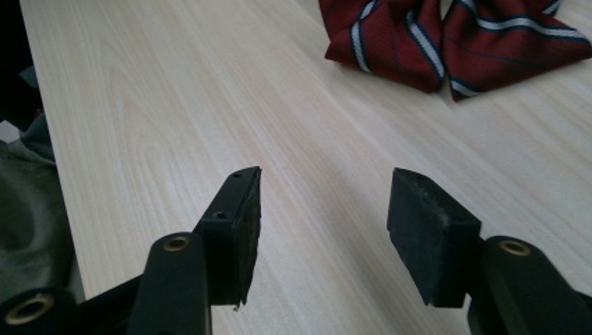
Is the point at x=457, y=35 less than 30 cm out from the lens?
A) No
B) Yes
B
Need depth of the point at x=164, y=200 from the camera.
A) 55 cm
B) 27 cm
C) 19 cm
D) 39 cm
C
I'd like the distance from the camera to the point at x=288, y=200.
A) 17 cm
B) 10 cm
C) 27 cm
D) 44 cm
A
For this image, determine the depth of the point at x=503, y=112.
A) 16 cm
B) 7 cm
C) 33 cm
A
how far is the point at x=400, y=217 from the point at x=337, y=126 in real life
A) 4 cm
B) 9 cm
B
